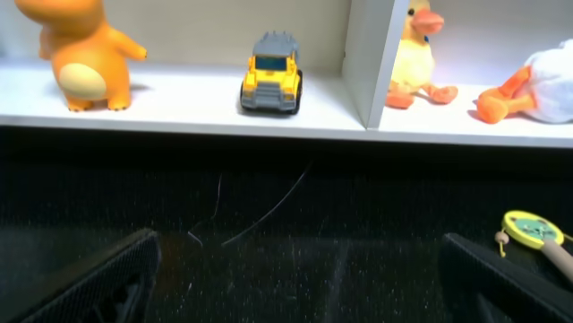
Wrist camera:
Distance of the surface at (423, 108) from the lens?
34.3 cm
Given 20 cm, is the surface at (47, 77) nearer the camera than that?
no
From this vantage point, how far off is the surface at (172, 298)?
23.9 cm
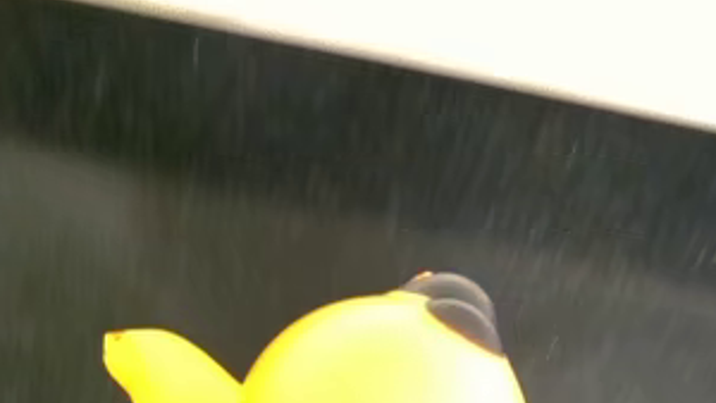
Distance of the surface at (156, 258) from the lens?
29.9 cm
Given 40 cm, is the surface at (624, 242) nearer the camera than that?
yes
From this vantage point, how far off is the surface at (34, 275)?
29.7 cm
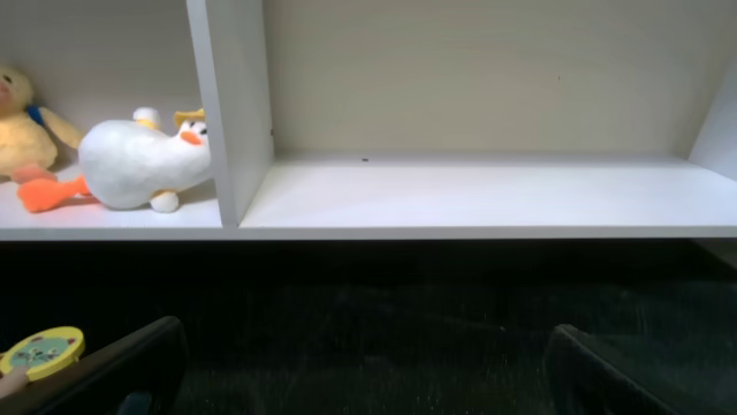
Distance of the surface at (638, 182) from the lens?
39.8 cm
Given 80 cm, is the surface at (382, 321) nearer the camera than that?
yes
From this vantage point, how far off is the surface at (697, 387)?
28.8 cm
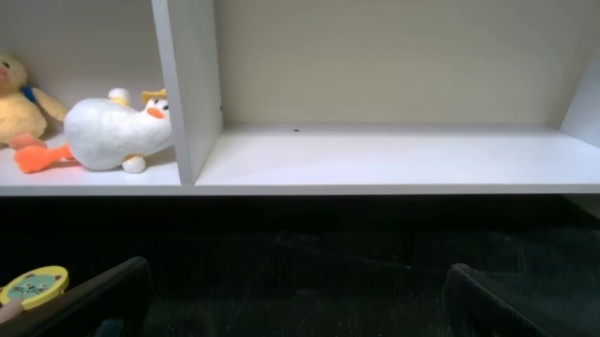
Distance of the surface at (363, 324) from the lens?
27.7 cm
Given 80 cm, is the surface at (89, 36) nearer the camera than that?
yes
From this vantage point, how far off is the surface at (599, 109)?
42.2 cm
